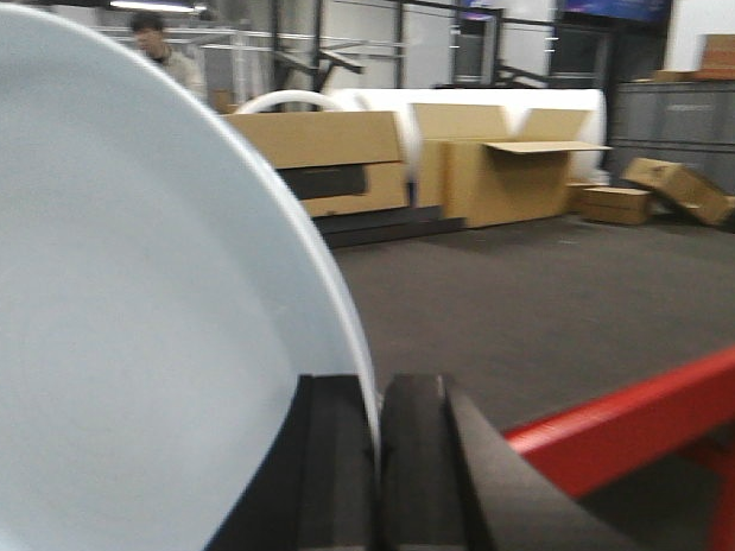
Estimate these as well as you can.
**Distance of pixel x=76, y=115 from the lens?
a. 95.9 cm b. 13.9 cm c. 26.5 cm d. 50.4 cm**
b.

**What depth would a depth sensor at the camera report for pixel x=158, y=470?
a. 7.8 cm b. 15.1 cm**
b.

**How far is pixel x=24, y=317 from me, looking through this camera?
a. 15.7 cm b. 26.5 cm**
a.

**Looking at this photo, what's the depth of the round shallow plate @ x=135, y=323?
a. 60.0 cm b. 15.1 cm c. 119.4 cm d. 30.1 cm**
b.

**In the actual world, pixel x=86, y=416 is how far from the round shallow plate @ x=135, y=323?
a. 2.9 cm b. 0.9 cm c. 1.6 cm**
a.

